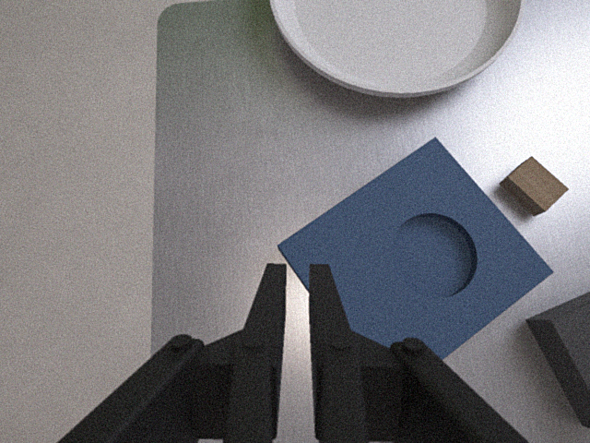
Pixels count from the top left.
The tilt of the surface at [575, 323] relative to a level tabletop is 0°.
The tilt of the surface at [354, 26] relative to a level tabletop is 0°.
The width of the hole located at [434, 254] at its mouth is 5.1 centimeters.
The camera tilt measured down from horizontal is 76°.
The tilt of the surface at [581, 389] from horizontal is 89°.
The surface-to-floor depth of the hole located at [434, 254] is 0.8 centimeters.
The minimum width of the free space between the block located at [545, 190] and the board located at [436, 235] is 2.2 centimeters.
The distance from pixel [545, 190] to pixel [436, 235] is 7.5 centimeters.
